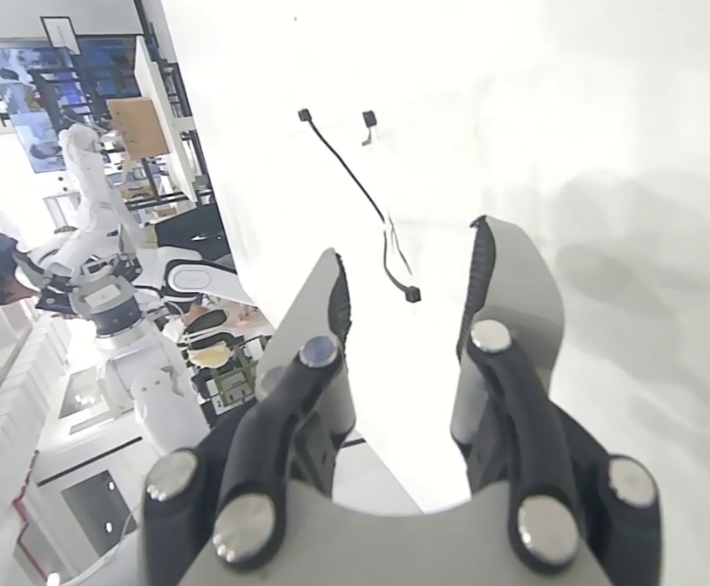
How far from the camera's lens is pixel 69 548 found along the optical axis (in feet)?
17.582

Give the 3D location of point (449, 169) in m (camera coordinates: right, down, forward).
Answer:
(0.041, -0.052, 0.155)

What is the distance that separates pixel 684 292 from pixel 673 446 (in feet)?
0.164

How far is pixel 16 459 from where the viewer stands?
5.163m

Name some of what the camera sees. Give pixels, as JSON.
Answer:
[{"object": "zip ties", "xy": [346, 166]}]

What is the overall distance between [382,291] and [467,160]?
0.124 meters

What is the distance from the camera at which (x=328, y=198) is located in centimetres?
29.0

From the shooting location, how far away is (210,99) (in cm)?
53.3

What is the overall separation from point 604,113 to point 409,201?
10.6cm

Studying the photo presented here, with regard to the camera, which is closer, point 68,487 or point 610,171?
point 610,171

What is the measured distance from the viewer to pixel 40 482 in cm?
525.4

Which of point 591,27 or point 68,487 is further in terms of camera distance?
point 68,487

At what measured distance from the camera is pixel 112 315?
0.625m

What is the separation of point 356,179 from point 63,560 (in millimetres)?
6812

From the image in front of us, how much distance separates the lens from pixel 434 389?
233 millimetres

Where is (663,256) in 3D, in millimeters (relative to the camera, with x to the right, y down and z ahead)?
(79, -9, 89)

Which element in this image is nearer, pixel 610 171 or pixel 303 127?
pixel 610 171

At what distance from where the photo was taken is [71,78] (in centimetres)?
415.2
